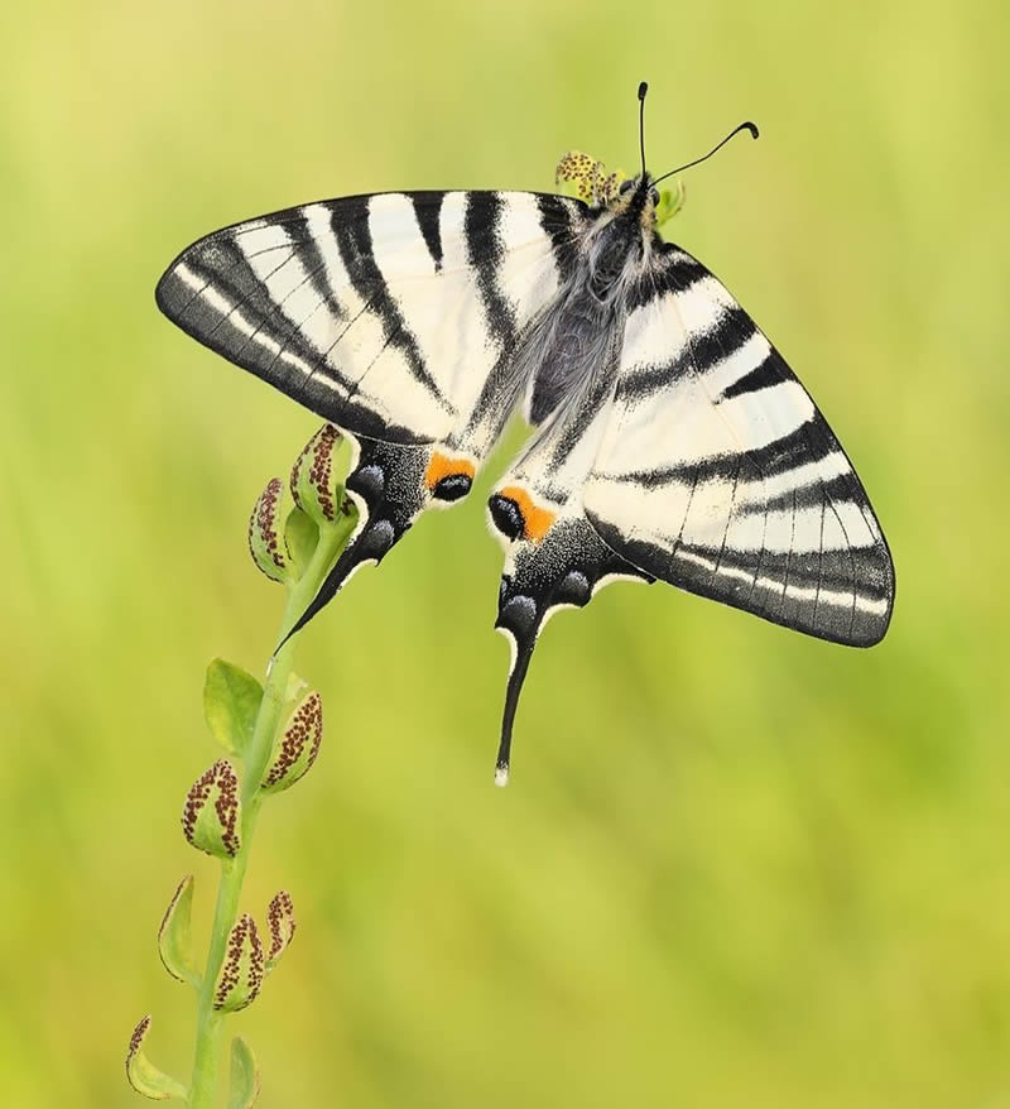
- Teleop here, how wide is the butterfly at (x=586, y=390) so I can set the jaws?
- 2.7 inches
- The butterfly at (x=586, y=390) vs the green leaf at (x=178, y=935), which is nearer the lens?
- the green leaf
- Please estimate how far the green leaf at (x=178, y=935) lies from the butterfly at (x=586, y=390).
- 2.6 inches
